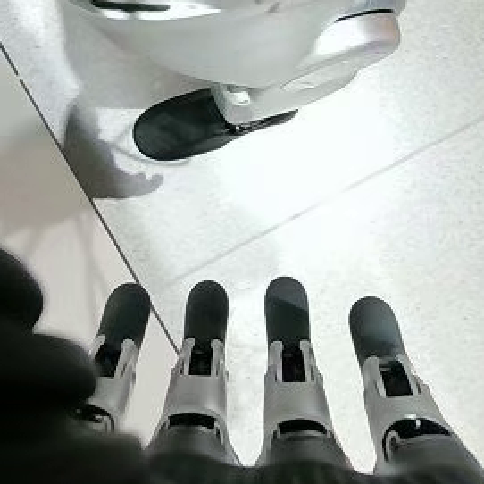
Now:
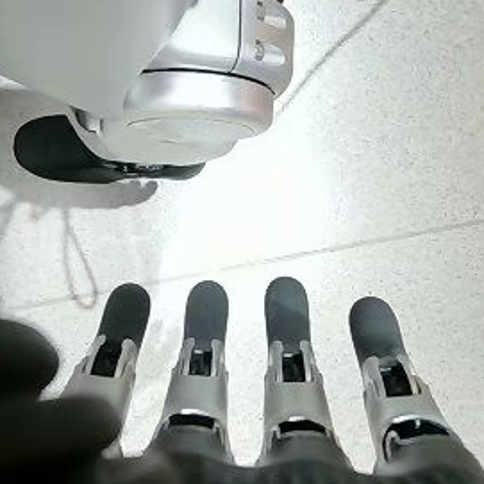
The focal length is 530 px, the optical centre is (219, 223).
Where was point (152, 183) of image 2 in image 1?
[260, 133]
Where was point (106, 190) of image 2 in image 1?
[223, 153]
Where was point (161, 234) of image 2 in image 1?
[282, 176]
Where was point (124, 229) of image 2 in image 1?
[249, 182]
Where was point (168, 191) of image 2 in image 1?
[277, 137]
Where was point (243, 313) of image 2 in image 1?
[375, 221]
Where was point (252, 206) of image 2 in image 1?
[355, 124]
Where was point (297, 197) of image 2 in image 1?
[393, 103]
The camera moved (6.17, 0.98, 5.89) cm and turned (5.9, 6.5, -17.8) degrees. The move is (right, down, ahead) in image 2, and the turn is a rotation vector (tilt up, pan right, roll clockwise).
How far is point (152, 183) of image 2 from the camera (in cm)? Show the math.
Match in image 1: (260, 133)
Lens distortion: small
Without the rotation = (260, 133) rotated by (-5.9, -6.5, 17.8) degrees = (217, 195)
Disparity in x = 217 - 152 = 65 px
Pixels from centre = 217 - 219 = -2 px
Depth = (focal length · move right - pixels from centre · move ahead) / disparity = (530 · 6.17 - (-2) · 5.89) / 65 = (3270.1 - (-11.78)) / 65 = 3281.88 / 65 = 50.5 cm
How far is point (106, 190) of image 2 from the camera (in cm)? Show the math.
Match in image 1: (223, 153)
Lens distortion: small
Without the rotation = (223, 153) rotated by (-5.9, -6.5, 17.8) degrees = (177, 202)
Disparity in x = 177 - 106 = 71 px
Pixels from centre = 177 - 219 = -42 px
Depth = (focal length · move right - pixels from centre · move ahead) / disparity = (530 · 6.17 - (-42) · 5.89) / 71 = (3270.1 - (-247.38)) / 71 = 3517.48 / 71 = 49.5 cm
